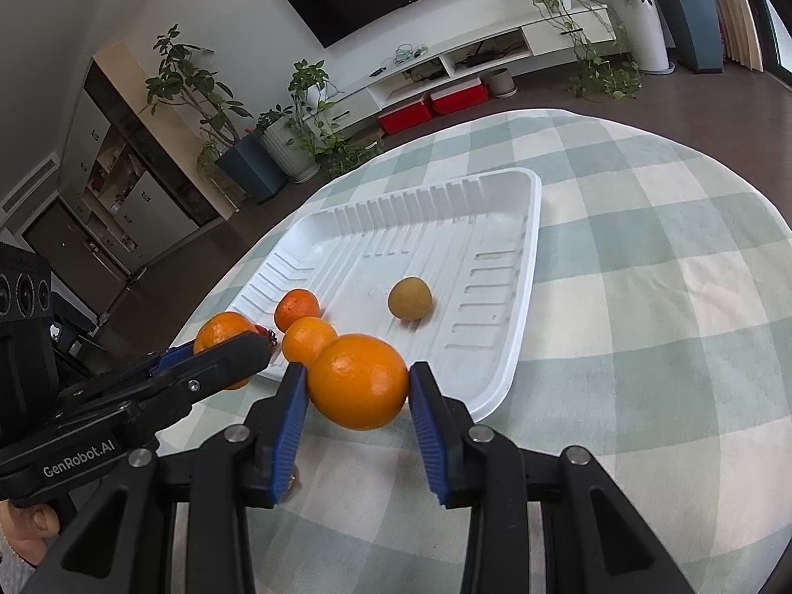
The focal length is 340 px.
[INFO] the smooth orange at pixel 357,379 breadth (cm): 3.4
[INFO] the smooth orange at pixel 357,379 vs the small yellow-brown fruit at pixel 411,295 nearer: smooth orange
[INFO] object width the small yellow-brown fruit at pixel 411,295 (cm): 2.8
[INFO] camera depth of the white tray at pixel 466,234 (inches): 10.0
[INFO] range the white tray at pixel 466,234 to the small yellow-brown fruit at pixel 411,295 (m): 0.085
